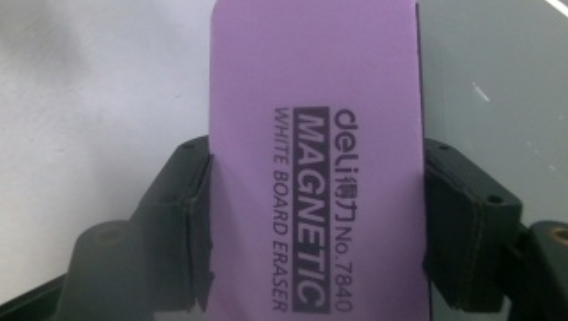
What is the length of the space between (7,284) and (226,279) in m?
0.09

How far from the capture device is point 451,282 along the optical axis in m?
0.07

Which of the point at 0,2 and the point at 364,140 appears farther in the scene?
the point at 0,2

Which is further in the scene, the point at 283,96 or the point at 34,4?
the point at 34,4

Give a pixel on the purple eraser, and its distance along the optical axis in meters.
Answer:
(315, 160), 0.076 meters

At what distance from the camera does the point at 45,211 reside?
0.471ft

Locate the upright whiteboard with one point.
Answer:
[540,107]

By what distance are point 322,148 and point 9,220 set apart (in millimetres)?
126

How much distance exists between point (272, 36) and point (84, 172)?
116 mm

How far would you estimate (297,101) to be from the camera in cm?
7.8

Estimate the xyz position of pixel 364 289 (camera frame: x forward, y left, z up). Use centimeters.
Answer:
(7.3, -1.5, -2.4)

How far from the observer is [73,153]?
16.1 cm

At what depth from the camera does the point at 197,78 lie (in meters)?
0.21

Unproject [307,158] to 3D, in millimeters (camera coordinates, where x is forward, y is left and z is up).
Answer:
(76, -5, 0)

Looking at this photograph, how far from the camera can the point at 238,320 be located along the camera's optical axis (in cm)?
8.1

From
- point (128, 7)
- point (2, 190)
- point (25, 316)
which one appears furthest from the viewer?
point (128, 7)

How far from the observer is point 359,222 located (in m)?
0.07

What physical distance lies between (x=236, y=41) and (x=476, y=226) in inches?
2.29

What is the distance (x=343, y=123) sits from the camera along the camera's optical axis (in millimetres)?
76
